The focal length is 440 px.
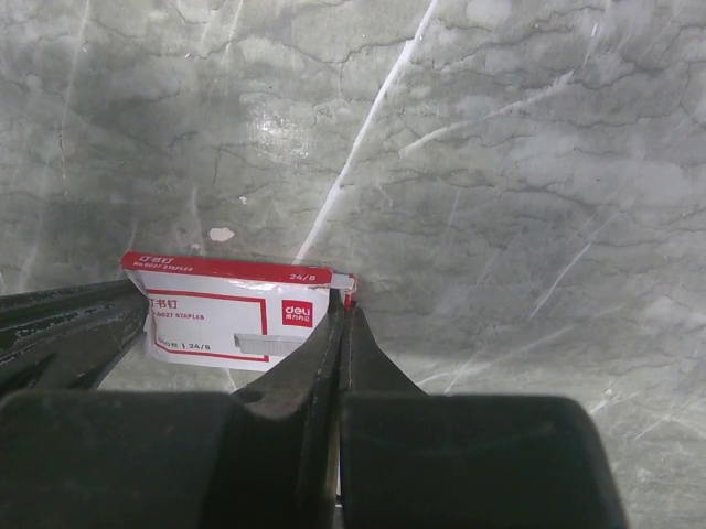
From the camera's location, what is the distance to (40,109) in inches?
4.89

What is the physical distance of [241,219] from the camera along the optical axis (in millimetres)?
137

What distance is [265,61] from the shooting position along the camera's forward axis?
11.2cm

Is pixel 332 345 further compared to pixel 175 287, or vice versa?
pixel 175 287

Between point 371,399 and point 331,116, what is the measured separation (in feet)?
0.32

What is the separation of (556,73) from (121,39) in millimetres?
112

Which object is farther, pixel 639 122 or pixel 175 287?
pixel 175 287

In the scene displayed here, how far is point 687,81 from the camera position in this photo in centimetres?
10.6

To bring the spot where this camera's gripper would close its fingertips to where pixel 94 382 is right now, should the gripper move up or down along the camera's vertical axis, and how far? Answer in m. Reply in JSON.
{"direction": "down", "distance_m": 0.020}

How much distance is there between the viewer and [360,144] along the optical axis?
0.398 feet

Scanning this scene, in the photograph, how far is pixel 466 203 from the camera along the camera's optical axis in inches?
5.00

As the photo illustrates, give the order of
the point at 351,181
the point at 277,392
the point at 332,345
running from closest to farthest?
the point at 277,392 → the point at 332,345 → the point at 351,181

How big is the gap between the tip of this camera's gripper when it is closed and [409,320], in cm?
2.2

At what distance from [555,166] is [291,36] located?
7.8 cm

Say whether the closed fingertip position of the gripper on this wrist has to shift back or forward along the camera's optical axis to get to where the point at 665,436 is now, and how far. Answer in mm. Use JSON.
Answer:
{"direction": "forward", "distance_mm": 19}

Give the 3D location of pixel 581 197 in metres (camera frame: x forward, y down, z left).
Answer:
(0.123, -0.018, -0.063)

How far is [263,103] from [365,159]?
0.104 ft

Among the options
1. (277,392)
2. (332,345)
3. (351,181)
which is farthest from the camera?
(351,181)

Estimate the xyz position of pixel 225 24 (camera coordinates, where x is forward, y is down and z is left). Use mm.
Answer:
(109, -60, 34)

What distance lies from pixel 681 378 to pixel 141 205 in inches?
7.64

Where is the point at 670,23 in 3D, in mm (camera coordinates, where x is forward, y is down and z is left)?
(100, -56, -72)

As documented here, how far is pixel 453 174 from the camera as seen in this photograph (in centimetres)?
12.3

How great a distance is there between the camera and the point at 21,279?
0.516 ft

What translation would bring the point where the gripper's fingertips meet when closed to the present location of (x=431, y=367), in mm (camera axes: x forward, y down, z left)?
(11, 21, -31)

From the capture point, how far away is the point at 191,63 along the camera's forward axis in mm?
114

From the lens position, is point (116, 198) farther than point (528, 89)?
Yes

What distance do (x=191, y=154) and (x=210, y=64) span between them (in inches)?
1.05
